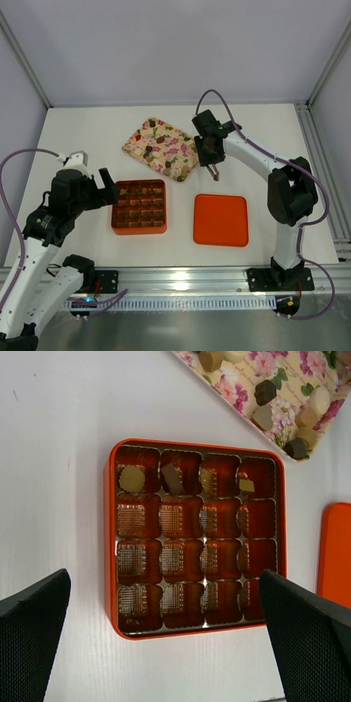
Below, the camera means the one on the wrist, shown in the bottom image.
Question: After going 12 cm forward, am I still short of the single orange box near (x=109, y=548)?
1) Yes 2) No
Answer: 2

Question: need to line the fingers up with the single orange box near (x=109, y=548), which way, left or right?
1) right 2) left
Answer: 2

